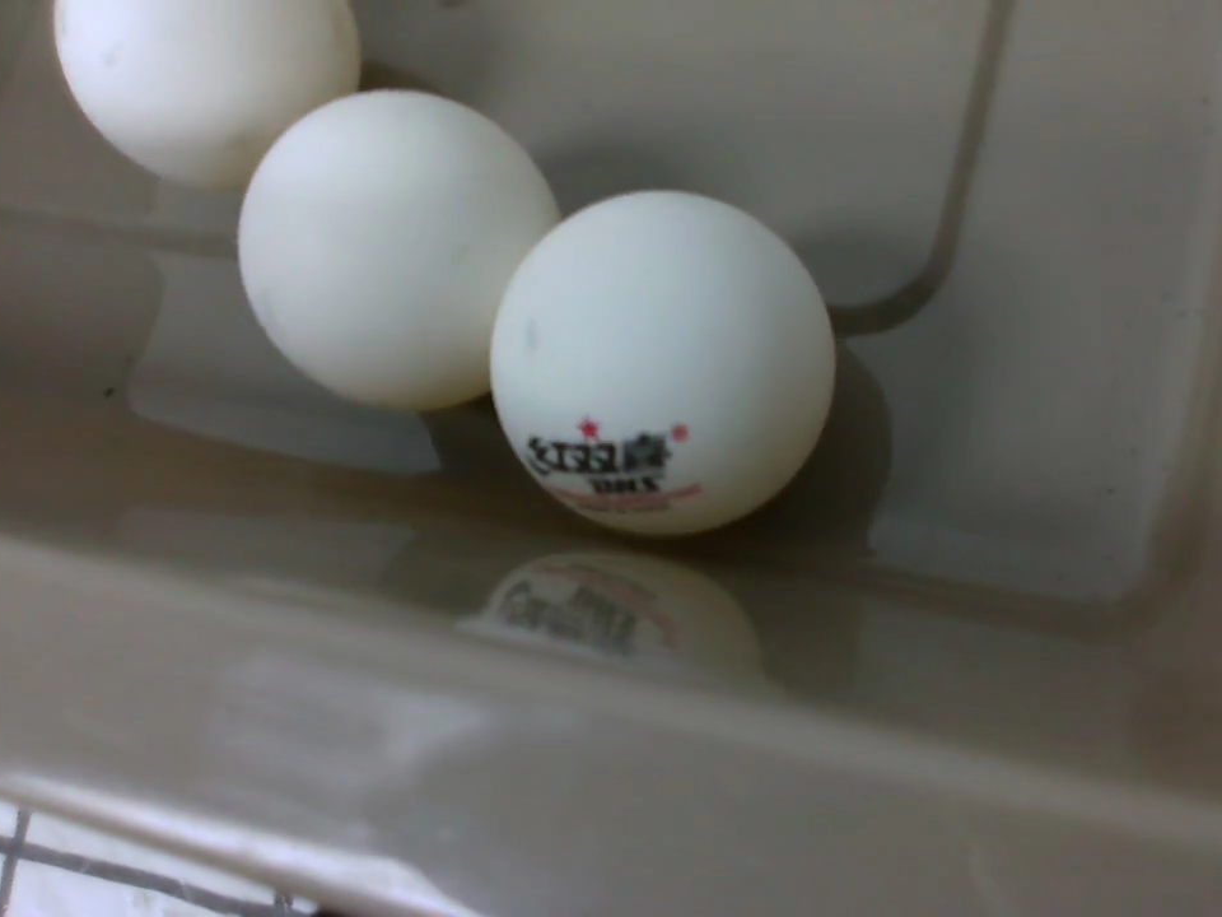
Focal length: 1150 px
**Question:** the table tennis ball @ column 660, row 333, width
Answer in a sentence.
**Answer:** The width of the table tennis ball @ column 660, row 333 is 0.037 meters.

